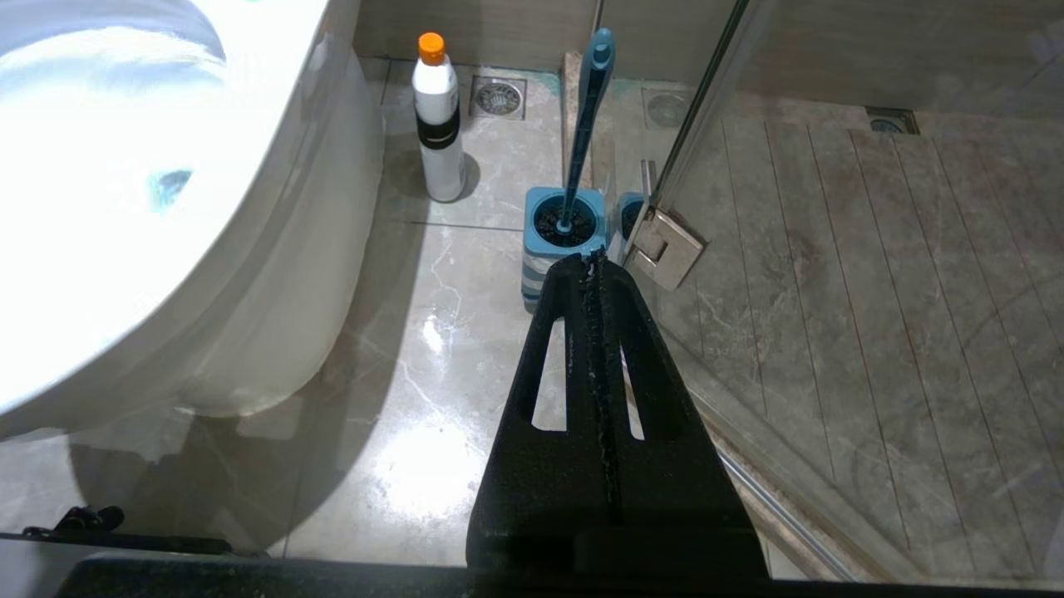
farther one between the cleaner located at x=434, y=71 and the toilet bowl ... the cleaner
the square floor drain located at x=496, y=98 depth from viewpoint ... 94.2 cm
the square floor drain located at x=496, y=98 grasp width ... 9.4 cm
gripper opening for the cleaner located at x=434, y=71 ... 5.5 cm
